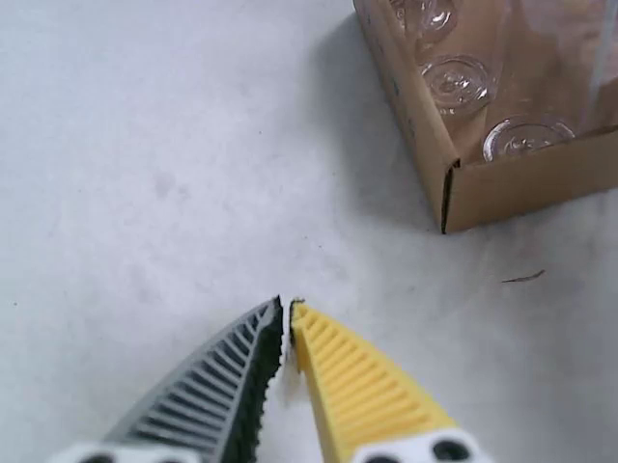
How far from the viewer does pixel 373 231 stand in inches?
7.34

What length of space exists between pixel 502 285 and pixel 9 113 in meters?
0.297

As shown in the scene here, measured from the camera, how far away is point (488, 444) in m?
0.145

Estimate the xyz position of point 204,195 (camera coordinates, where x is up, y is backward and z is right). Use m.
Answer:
(0.018, -0.213, -0.052)

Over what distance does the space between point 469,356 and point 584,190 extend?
0.253 ft

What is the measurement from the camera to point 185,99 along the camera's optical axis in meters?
0.245

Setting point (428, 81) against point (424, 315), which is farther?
point (428, 81)

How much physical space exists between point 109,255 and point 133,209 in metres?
0.025

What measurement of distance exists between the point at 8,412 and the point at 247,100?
0.599 feet

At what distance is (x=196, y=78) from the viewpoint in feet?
0.821

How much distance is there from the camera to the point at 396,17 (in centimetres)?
16.9

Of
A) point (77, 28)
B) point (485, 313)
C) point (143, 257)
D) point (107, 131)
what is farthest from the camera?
point (77, 28)

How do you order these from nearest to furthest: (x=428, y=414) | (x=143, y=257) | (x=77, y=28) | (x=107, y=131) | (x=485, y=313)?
(x=428, y=414)
(x=485, y=313)
(x=143, y=257)
(x=107, y=131)
(x=77, y=28)

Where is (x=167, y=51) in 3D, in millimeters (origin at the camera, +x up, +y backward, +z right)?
(110, -266, -87)

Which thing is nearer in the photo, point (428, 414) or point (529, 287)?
point (428, 414)

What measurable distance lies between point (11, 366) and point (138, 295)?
64mm

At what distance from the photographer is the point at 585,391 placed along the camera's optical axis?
0.145 m

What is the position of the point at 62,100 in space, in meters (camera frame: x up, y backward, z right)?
(0.080, -0.266, -0.151)

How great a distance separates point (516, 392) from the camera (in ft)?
0.490

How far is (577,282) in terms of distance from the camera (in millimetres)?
161

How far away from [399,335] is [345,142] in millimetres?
95

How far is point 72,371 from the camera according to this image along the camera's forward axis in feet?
0.613

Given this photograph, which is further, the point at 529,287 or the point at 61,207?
the point at 61,207
